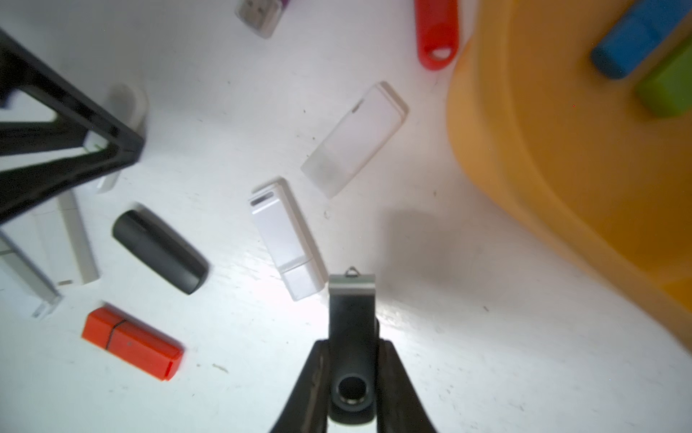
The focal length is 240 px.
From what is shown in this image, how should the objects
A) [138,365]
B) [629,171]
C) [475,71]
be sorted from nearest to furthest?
[475,71] < [629,171] < [138,365]

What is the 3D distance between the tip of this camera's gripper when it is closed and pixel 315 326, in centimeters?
4.1

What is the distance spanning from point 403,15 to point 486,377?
0.570 ft

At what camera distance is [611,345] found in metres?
0.125

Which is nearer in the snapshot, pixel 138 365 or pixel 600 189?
pixel 600 189

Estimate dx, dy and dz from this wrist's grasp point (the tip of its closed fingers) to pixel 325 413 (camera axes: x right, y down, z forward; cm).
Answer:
(-0.7, 0.9, -1.7)

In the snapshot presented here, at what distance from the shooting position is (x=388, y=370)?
0.076 m

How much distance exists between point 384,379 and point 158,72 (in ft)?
0.515

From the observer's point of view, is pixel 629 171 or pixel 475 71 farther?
pixel 629 171

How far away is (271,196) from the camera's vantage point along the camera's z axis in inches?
4.59

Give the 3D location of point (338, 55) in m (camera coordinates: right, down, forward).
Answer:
(-0.003, -0.069, 0.112)

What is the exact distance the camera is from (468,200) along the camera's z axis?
0.118 metres

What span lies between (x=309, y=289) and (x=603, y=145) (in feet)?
0.493

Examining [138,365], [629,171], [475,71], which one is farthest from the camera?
[138,365]

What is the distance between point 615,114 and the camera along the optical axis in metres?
0.108

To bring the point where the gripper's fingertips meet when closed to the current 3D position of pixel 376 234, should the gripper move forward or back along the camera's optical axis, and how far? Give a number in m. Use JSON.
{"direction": "forward", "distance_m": 0.028}

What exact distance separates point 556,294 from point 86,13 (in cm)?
26.2

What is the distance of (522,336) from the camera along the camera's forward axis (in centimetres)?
12.6

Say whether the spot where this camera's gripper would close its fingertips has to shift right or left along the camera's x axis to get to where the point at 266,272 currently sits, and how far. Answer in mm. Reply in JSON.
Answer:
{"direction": "left", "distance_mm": 43}

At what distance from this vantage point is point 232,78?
116 mm

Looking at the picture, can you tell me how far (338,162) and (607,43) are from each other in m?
0.118

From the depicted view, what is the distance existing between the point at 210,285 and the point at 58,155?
3.92 inches

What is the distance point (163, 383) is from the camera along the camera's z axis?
5.66 inches

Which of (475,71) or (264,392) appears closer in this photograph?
(475,71)

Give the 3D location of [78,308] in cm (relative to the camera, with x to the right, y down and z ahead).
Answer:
(-15.4, 5.0, 14.0)

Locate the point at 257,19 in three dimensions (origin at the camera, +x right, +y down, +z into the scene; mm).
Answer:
(-40, -83, 110)

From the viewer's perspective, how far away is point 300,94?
11.5 cm
